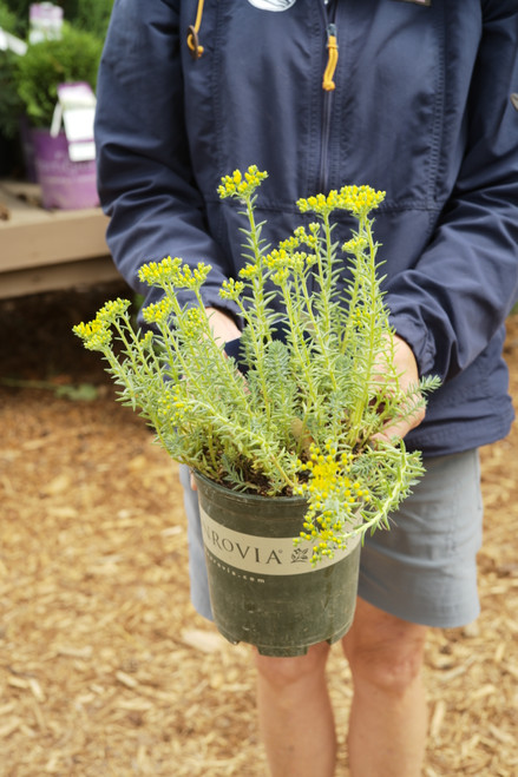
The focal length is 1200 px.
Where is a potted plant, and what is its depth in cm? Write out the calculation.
Pixel: (276, 414)
Edge pixels: (255, 166), (294, 651)
Apparent span = sqrt((294 - 255)**2 + (651 - 166)**2) = 487 px
True span ~ 48.4 cm
Depth = focal length * true span / apparent span = 1200 * 48.4 / 487 = 119.3 cm
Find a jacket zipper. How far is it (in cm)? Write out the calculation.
Pixel: (325, 118)
Edge pixels: (325, 193), (327, 0)
Apparent span = sqrt((327 - 325)**2 + (193 - 0)**2) = 193 px
True span ~ 23.0 cm
Depth = focal length * true span / apparent span = 1200 * 23.0 / 193 = 143.0 cm
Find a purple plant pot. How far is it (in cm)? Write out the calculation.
Pixel: (63, 173)
Edge pixels: (34, 130), (84, 206)
Apparent span = sqrt((84 - 34)**2 + (206 - 130)**2) = 91 px
True span ~ 21.4 cm
Depth = focal length * true span / apparent span = 1200 * 21.4 / 91 = 282.2 cm
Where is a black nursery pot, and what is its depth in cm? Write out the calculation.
Pixel: (273, 574)
Edge pixels: (195, 475), (329, 640)
Apparent span = sqrt((329 - 195)**2 + (640 - 475)**2) = 213 px
True span ~ 21.9 cm
Depth = focal length * true span / apparent span = 1200 * 21.9 / 213 = 123.4 cm
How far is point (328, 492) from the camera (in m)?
1.063
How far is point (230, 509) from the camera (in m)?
1.192
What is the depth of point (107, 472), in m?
2.732
